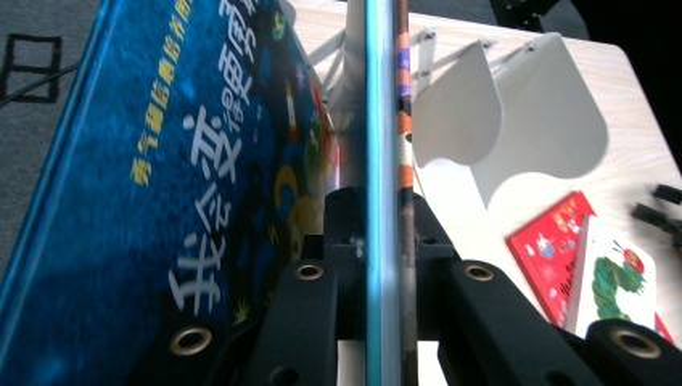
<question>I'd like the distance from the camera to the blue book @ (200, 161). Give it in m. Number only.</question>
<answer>0.13</answer>
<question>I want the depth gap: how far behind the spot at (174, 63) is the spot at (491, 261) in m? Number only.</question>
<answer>0.31</answer>
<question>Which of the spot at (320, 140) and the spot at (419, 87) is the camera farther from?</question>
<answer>spot at (419, 87)</answer>
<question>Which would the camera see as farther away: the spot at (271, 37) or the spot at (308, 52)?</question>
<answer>spot at (308, 52)</answer>
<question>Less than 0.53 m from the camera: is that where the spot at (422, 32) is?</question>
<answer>yes</answer>
